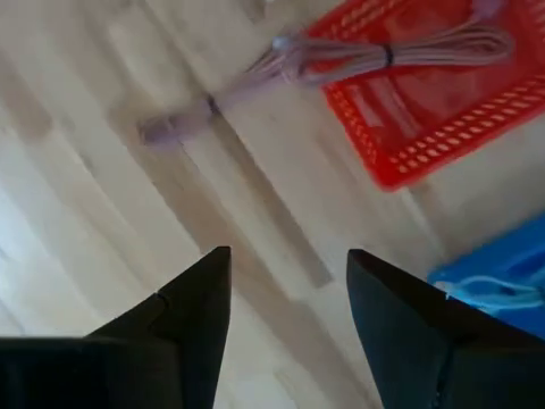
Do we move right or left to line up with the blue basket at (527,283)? Going by the photo, right.
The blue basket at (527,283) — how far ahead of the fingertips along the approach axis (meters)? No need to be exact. 0.12 m forward.
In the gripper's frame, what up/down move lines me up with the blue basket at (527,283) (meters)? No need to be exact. It's 0.08 m down.
